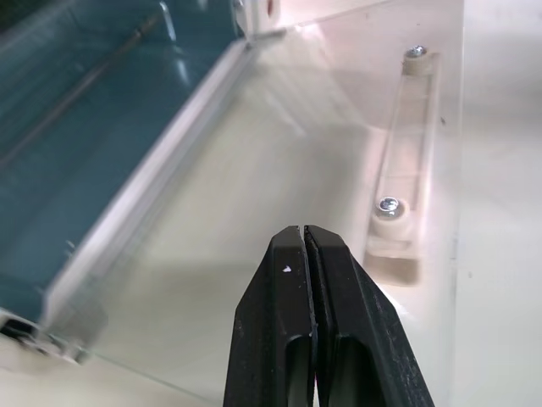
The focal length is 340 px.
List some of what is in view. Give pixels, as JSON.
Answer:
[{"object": "handle", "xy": [406, 162]}]

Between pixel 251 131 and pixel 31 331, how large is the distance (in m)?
0.172

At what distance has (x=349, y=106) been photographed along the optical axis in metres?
0.254

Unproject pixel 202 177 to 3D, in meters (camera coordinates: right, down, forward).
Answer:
(-0.045, -0.018, 0.218)

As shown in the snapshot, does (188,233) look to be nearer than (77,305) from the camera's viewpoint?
No

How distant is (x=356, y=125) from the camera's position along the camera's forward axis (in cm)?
24.1

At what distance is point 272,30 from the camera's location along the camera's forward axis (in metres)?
0.279

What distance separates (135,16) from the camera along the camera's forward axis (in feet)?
0.874

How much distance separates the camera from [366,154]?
0.225m

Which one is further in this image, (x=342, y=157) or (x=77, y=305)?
(x=342, y=157)

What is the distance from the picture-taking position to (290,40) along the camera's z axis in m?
0.308

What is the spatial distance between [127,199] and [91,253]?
1.23 inches

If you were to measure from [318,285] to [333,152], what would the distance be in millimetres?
170

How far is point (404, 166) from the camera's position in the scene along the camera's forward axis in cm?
21.6

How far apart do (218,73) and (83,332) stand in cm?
17.8

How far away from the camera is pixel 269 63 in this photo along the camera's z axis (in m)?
0.289

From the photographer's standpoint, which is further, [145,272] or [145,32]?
[145,32]

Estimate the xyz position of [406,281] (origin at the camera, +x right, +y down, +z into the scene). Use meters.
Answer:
(0.070, 0.039, 0.173)
